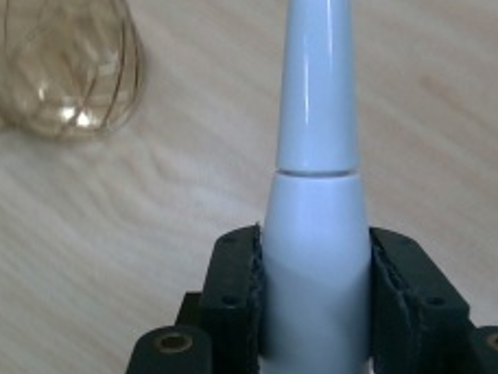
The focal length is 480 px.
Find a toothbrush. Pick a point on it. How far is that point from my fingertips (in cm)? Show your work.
Where the fingertips would meet: at (309, 263), depth ≈ 11.2 cm
Toothbrush: at (315, 228), depth ≈ 8.5 cm
Ahead = object depth − fingertip depth = 8.5 − 11.2 = -2.7 cm
Right of the fingertips ≈ -0.1 cm
Down from the fingertips ≈ -0.8 cm
Distance = √(ahead² + right² + down²) = √((-2.7)² + (-0.1)² + (-0.8)²) = 2.8 cm
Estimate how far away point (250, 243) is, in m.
0.096
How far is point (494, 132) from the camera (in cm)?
21.5
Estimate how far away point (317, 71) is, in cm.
8.0
